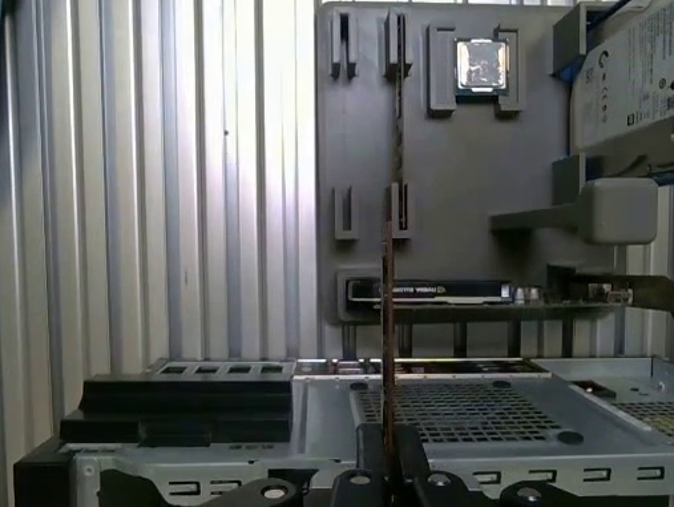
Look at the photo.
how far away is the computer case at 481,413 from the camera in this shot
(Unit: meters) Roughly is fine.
0.25
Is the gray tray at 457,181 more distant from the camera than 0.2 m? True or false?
true
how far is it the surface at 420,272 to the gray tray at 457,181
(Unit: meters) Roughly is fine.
0.07
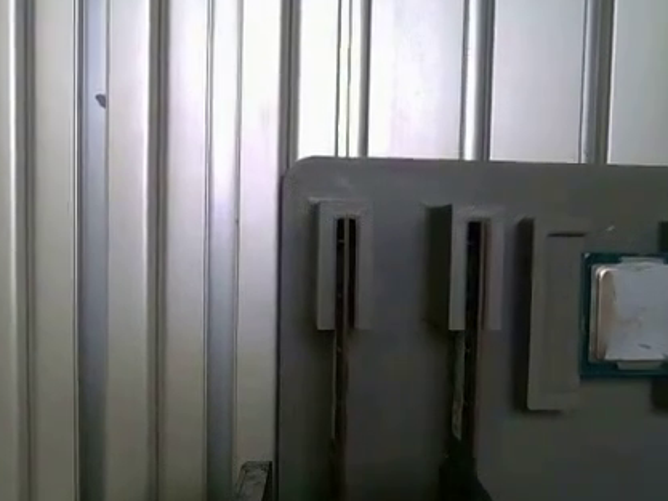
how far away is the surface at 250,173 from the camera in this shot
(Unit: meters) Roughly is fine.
0.20
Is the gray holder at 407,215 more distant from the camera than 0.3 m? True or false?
false
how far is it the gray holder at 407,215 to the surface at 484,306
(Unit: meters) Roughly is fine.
0.04
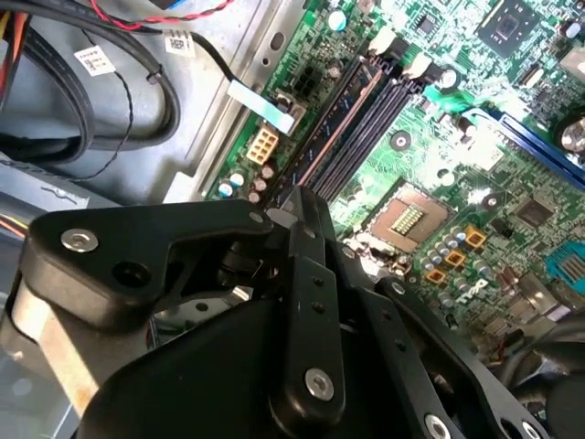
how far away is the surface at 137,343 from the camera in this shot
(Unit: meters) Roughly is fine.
0.07
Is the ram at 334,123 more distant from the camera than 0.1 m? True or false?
true
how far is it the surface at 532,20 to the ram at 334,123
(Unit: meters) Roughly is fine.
0.11
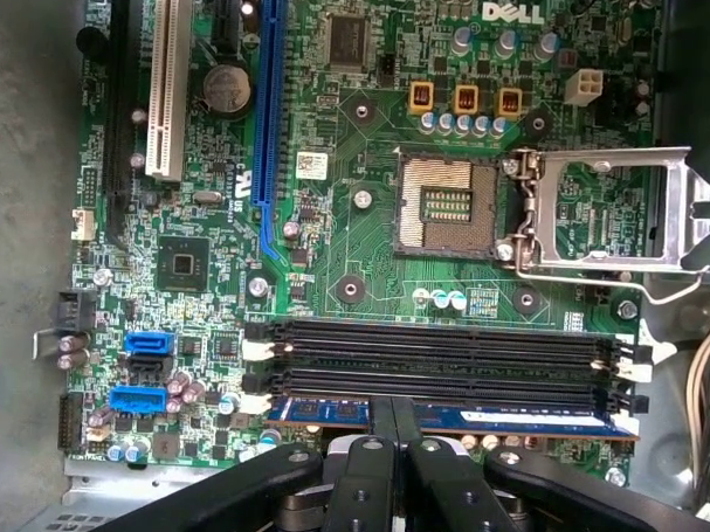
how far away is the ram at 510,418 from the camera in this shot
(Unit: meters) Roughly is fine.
0.18
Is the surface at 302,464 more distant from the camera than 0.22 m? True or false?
false
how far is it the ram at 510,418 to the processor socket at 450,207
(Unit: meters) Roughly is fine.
0.09
